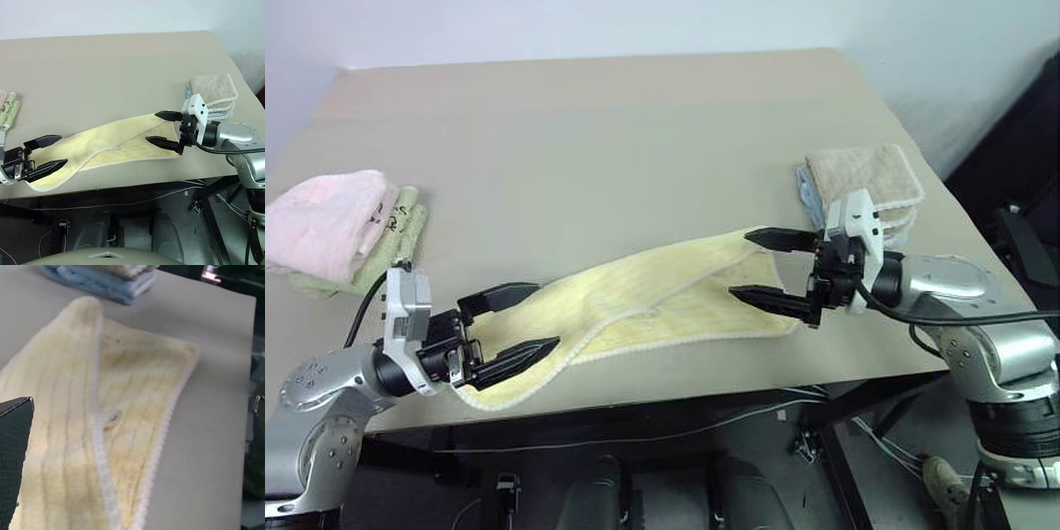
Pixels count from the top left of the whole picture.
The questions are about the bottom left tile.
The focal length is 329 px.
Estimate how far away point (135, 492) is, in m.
0.20
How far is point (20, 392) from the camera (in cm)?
25.6
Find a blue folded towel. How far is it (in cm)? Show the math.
Position in the image: (91, 277)
Edges: (43, 272), (147, 290)
Size in the image = sqrt((147 - 43)**2 + (290 - 272)**2) = 106 px
Physical size ~ 16.8 cm
Distance = focal length * physical size / size in the image = 329 * 16.8 / 106 = 52.1 cm
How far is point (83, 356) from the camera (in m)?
0.33
